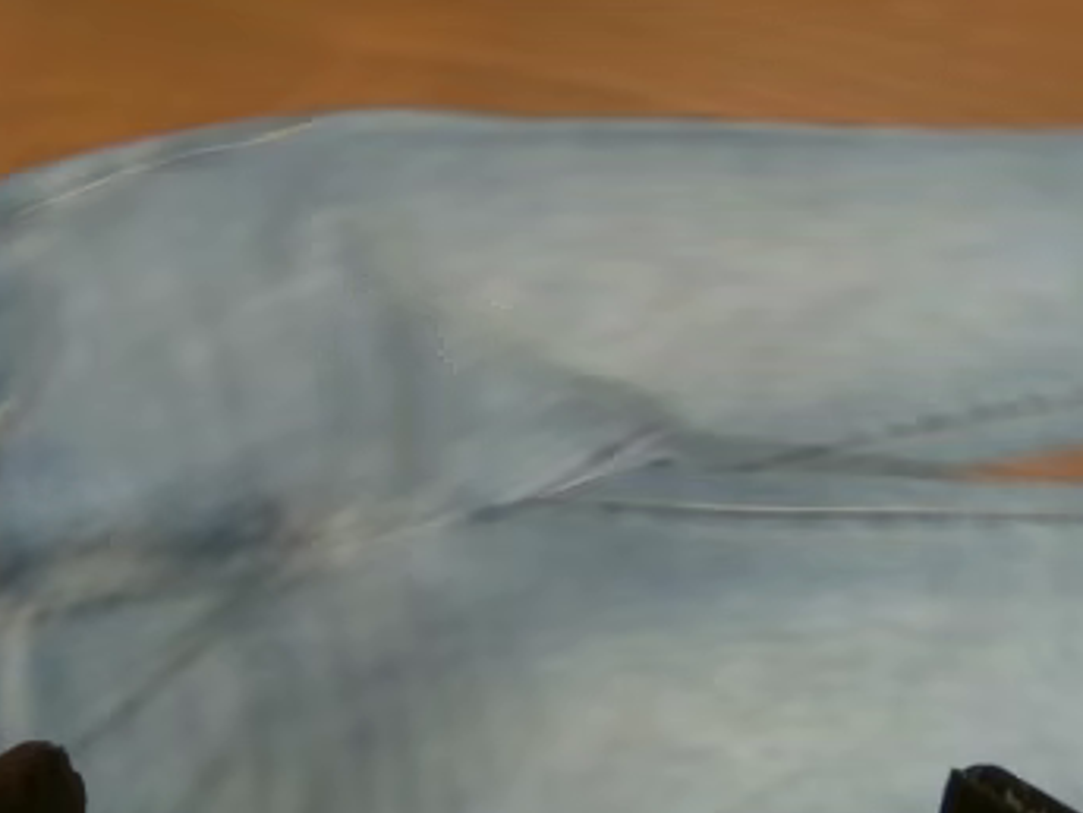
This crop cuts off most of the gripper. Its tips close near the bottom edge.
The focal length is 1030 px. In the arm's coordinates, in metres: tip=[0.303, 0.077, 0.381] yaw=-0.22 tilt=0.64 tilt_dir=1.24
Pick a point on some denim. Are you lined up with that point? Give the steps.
Denim: pixel (404, 442)
Where the gripper would land if it went straight down: (437, 660)
Gap right in the picture: about -0.019 m
Gap up in the picture: about 0.102 m
Picture right, in the arm's axes = (cos(yaw), sin(yaw)) = (cos(-0.22), sin(-0.22)) = (0.976, -0.218)
Picture up, in the arm's axes = (-sin(yaw), cos(yaw)) = (0.218, 0.976)
Move = gap right * picture right + gap up * picture up = -0.019 * (0.976, -0.218) + 0.102 * (0.218, 0.976) = (0.004, 0.104) m
New position = tip + move = (0.303, 0.077) + (0.004, 0.104) = (0.307, 0.181) m
Length of the move = sqrt(0.004^2 + 0.104^2) = 0.104 m
Lined up (within 0.02 m)? 0.104 >= 0.02, so no
